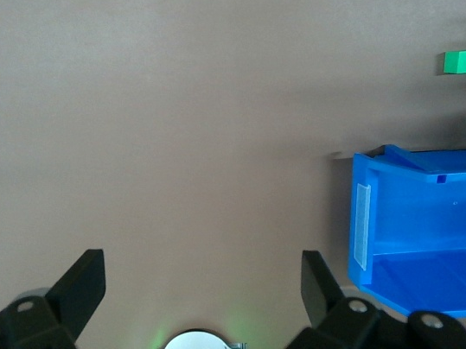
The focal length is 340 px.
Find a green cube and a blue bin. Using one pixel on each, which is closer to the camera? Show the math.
Green cube: at (462, 62), depth ≈ 53.4 cm
Blue bin: at (417, 224), depth ≈ 63.2 cm
Depths: 53.4 < 63.2
Closer: green cube
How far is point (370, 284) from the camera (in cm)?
58.4
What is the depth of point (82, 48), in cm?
55.2
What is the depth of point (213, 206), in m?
0.62
